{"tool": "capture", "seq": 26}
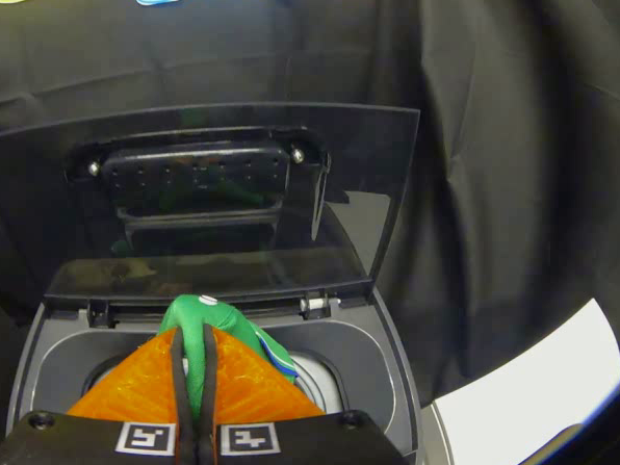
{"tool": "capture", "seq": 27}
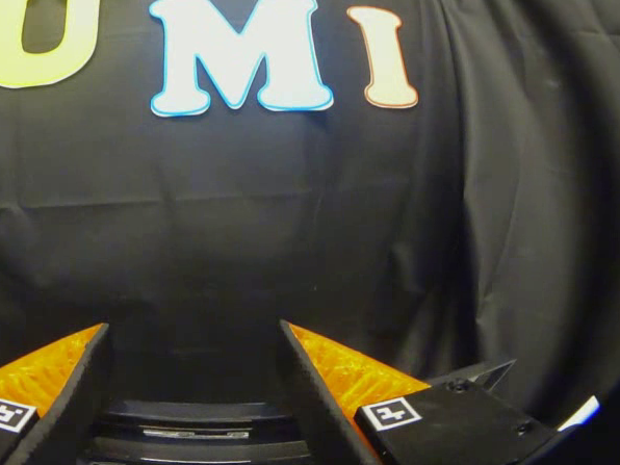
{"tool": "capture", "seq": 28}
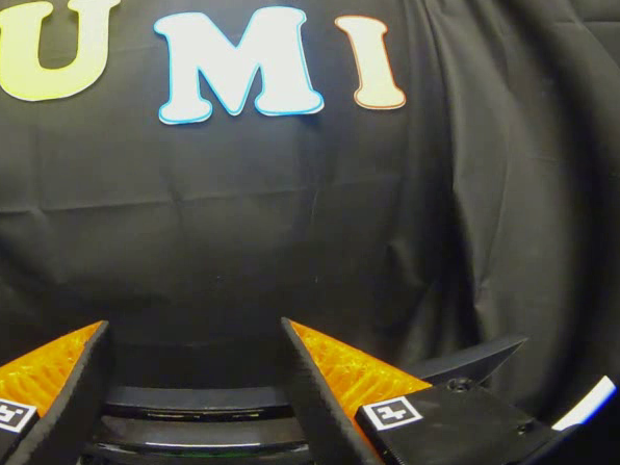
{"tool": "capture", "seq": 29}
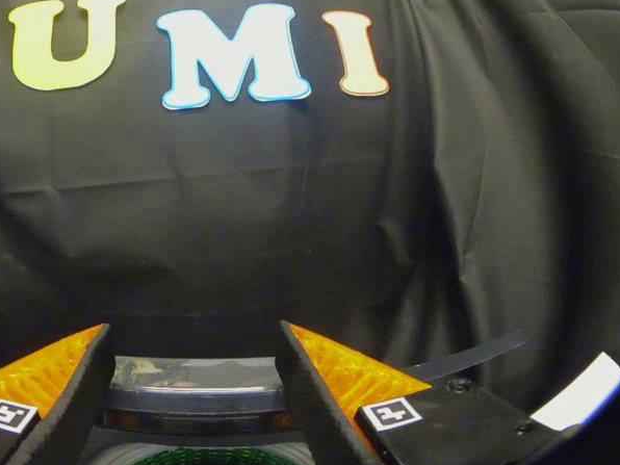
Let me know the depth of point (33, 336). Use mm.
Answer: 697 mm
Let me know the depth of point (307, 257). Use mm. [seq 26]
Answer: 324 mm
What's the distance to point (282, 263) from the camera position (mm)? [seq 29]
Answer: 886 mm
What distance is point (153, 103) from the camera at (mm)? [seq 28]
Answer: 619 mm
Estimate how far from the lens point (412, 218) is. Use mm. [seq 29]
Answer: 964 mm
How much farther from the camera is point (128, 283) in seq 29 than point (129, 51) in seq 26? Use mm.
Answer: 188 mm
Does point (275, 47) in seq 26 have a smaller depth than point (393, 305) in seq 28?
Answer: yes
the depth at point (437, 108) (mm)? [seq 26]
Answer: 751 mm
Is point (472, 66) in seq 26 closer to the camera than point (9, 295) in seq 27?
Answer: no
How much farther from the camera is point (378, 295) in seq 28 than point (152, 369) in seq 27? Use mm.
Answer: 234 mm
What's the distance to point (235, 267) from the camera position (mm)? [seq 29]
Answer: 841 mm
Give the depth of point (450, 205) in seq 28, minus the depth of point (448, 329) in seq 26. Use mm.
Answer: -162 mm
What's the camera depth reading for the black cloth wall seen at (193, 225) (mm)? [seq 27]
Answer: 641 mm
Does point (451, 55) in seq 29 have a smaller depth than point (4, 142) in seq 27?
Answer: no
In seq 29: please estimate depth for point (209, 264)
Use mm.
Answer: 816 mm
